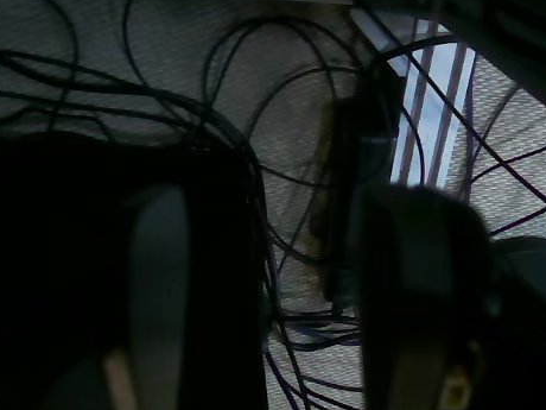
From the lens, the surface at (178, 142) is about 27.4 inches away.
The picture puts the surface at (518, 17) at a depth of 16.0 inches.
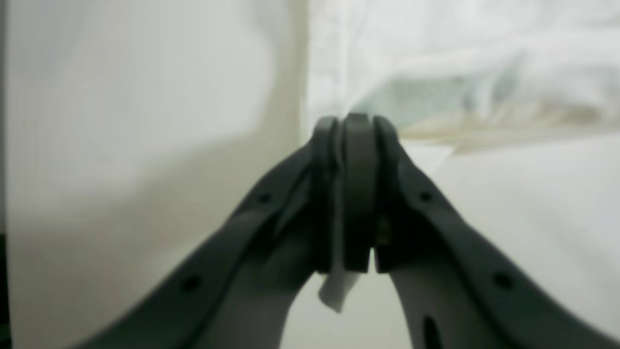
From the lens, the surface at (78, 272) is about 11.5 inches away.
The picture puts the surface at (129, 254) at a depth of 10.8 inches.
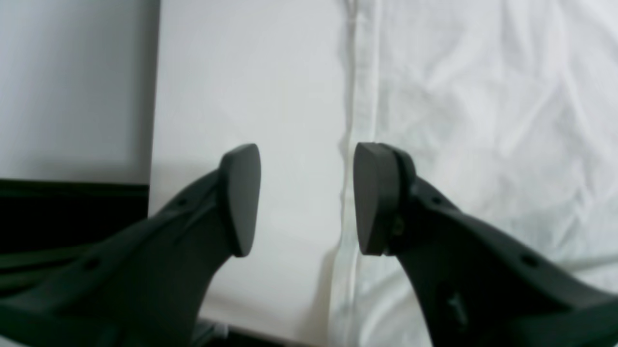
From the lens, the surface at (264, 58) is about 11.3 inches away.
The picture puts the surface at (422, 45) at a depth of 8.9 inches.
